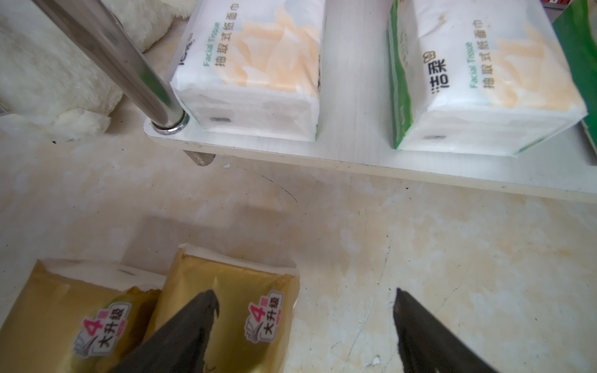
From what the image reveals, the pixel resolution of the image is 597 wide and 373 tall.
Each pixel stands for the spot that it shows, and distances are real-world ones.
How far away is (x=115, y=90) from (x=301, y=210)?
0.23 metres

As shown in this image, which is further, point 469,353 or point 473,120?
point 473,120

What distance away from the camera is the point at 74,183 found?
0.735ft

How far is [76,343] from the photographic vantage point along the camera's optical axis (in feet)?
0.36

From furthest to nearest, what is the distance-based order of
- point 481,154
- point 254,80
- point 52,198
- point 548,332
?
point 52,198
point 548,332
point 481,154
point 254,80

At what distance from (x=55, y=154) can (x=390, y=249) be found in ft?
1.23

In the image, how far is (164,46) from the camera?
0.29 metres

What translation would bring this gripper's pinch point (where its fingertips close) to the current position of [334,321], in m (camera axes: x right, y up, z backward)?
(0.029, -0.063, -0.091)

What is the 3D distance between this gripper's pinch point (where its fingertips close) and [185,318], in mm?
47

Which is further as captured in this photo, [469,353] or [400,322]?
[400,322]

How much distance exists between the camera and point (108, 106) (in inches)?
8.85

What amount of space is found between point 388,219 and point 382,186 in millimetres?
34

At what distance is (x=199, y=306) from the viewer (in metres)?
0.09

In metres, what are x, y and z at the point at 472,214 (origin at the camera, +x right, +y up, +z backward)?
(0.179, -0.030, -0.219)

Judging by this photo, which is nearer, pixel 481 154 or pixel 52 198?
pixel 481 154

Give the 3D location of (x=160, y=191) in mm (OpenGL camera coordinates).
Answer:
(-150, -7, -223)

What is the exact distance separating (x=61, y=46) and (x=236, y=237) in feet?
0.72

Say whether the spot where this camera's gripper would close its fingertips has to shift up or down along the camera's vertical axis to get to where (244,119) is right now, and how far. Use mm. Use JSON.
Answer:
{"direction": "up", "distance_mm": 93}

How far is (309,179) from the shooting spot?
230 millimetres

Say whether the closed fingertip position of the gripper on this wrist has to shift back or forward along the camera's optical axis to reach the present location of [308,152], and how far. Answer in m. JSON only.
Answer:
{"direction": "forward", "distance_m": 0.070}

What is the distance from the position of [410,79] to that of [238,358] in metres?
0.19

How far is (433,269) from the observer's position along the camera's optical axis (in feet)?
0.66

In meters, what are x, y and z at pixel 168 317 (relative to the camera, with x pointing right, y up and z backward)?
(-0.076, -0.071, -0.119)

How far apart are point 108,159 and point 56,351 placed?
18.7cm

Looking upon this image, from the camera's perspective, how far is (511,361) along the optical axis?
0.582ft

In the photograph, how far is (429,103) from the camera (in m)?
0.12

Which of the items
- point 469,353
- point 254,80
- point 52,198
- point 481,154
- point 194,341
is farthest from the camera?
point 52,198
